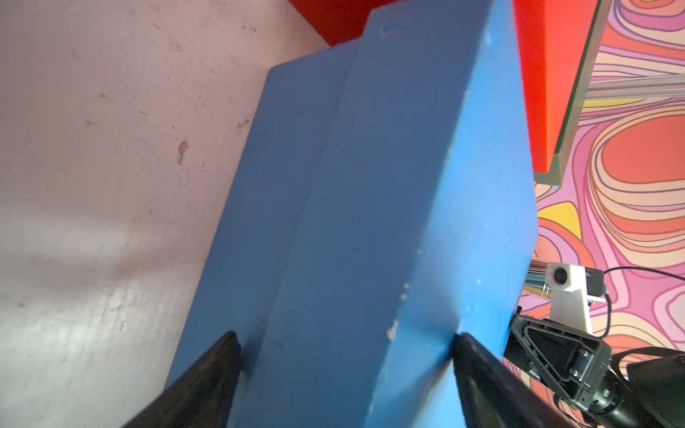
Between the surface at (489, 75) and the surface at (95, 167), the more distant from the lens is the surface at (95, 167).
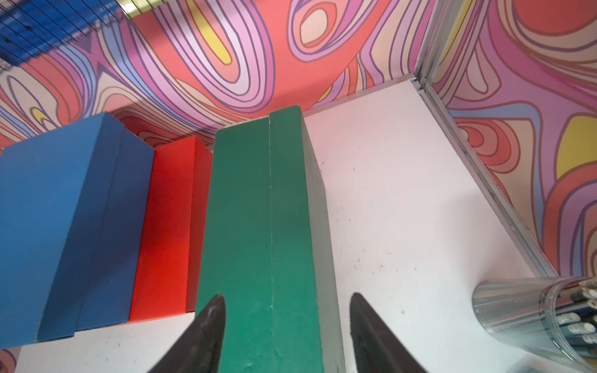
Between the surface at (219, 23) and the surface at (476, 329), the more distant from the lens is the surface at (219, 23).
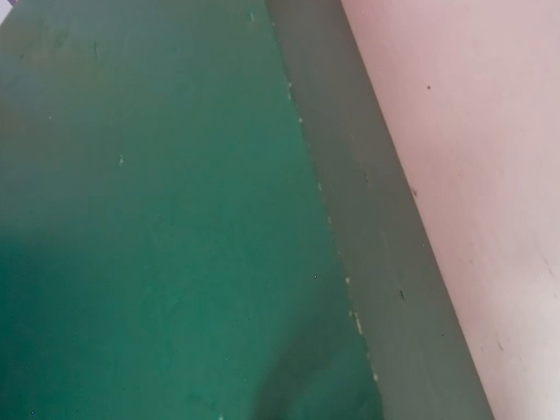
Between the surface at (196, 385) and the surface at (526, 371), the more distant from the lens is the surface at (526, 371).
